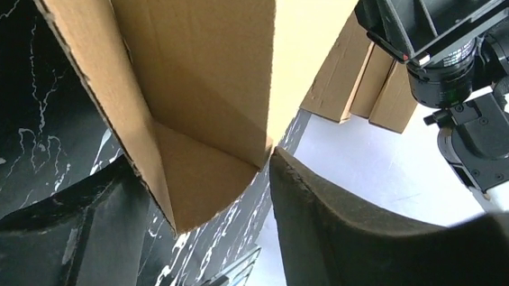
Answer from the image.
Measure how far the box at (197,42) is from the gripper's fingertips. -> 68mm.
